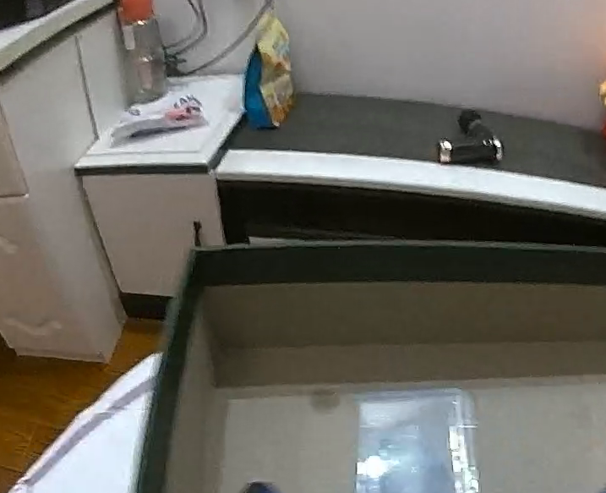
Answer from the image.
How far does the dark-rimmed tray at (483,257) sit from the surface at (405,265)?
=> ~3.0cm
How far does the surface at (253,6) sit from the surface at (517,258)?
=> ~107.3cm
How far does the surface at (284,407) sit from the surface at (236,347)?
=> ~3.3cm
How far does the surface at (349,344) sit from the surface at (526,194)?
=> ~75.1cm
